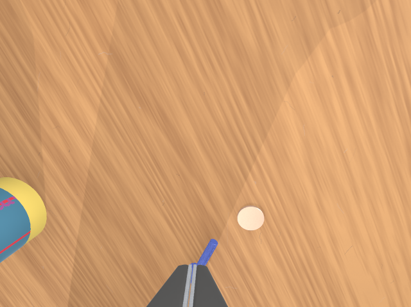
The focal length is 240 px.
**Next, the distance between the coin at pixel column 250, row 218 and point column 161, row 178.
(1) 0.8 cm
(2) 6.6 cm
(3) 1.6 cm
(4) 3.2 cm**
2

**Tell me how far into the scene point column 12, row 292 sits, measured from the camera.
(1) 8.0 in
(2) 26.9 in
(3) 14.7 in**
1

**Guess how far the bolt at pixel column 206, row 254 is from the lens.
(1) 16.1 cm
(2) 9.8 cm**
1

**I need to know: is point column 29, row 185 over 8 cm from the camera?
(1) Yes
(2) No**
1

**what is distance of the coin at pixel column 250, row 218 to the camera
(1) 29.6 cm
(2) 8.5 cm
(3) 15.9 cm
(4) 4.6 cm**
3

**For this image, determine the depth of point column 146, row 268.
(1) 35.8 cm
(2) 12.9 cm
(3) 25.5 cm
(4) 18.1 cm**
4

